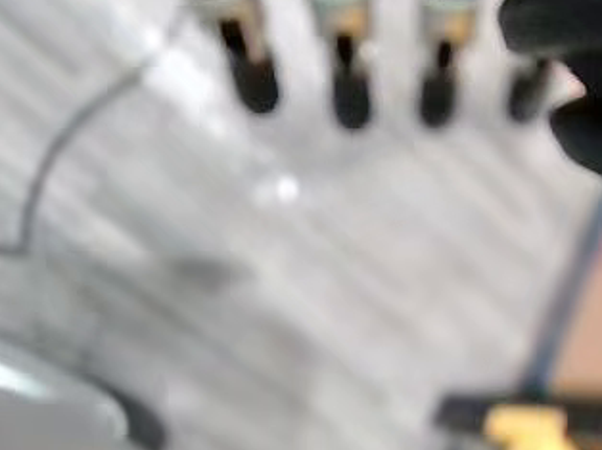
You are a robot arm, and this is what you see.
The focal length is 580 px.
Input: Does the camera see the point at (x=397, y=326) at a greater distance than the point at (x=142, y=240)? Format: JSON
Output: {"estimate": true}
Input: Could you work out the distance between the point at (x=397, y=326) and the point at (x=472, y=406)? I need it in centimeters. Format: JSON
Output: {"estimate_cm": 13.1}
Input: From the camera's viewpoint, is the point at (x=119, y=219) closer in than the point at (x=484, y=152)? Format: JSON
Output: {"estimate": true}
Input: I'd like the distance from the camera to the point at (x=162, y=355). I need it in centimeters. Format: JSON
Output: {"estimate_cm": 58.5}
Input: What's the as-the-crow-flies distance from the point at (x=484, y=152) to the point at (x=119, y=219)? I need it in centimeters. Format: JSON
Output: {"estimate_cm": 51.4}
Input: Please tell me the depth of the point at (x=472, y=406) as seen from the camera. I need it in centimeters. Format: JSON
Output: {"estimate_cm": 63.6}
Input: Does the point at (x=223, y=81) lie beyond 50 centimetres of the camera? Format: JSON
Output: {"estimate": true}
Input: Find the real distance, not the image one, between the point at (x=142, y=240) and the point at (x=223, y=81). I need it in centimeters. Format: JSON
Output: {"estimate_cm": 20.3}
